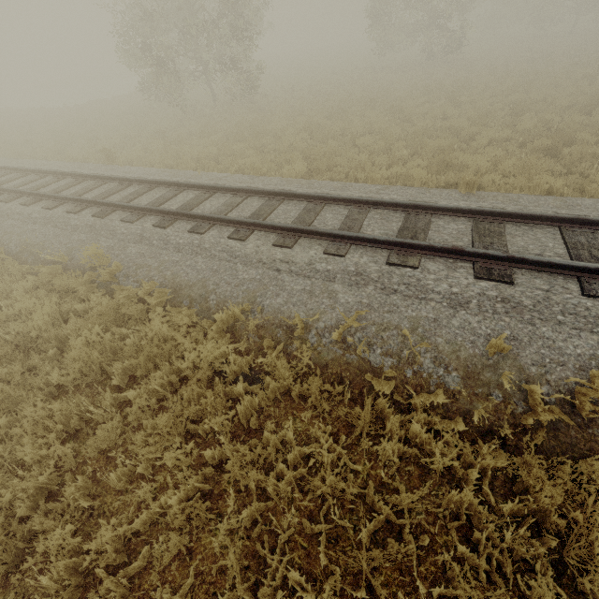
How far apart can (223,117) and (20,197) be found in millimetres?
11086

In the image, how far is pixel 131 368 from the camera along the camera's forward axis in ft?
15.7

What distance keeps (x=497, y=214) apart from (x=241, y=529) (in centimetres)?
660

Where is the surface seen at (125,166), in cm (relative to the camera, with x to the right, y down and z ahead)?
(-674, -518, 1163)

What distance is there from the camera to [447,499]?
3.05 metres

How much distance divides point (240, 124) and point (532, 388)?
51.5 ft

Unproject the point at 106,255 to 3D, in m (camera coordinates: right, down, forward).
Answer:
(-4.03, -0.91, 6.25)

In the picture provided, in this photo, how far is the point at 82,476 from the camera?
355 cm

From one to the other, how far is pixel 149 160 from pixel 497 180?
12.2m

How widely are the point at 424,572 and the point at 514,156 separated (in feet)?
36.2

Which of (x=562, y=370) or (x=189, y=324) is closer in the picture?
(x=562, y=370)

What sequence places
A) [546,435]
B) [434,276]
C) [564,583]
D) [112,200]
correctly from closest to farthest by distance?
1. [564,583]
2. [546,435]
3. [434,276]
4. [112,200]

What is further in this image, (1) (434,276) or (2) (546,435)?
(1) (434,276)

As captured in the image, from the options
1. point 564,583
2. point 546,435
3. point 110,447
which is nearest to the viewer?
point 564,583

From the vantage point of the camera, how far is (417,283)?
16.0ft

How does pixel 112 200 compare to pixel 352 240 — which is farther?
pixel 112 200

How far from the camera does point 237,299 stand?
206 inches

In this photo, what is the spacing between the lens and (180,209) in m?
7.63

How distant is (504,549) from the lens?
2.79 metres

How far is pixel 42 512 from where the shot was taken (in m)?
3.36

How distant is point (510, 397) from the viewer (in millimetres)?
3709

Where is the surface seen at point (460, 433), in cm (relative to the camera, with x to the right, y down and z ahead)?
(199, 167, 372)
